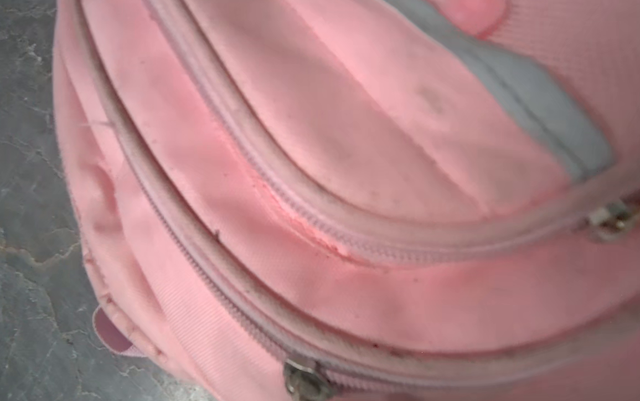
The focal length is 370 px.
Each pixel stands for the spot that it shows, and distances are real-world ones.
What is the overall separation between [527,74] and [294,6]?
0.221ft

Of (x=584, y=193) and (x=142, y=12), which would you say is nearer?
(x=584, y=193)

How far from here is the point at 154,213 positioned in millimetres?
115

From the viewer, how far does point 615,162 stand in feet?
0.286

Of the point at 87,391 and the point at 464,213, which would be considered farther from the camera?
the point at 87,391

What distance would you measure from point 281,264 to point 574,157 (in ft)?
0.235

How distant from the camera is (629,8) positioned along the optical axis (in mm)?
96

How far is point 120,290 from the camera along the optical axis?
0.132 meters

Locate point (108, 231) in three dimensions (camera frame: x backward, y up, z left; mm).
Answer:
(-136, -11, 80)

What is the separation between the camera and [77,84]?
0.458 ft

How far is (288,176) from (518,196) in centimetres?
5.5

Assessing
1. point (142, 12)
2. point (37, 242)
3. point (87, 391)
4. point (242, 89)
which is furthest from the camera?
point (37, 242)

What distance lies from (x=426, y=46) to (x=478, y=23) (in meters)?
0.014

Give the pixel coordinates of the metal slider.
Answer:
(307, 381)

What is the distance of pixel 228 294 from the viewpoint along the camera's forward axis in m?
0.097

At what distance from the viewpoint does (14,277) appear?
0.250 meters

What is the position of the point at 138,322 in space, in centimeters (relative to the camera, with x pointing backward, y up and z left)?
(-13.3, -4.3, 6.9)

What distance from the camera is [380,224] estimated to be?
0.092m
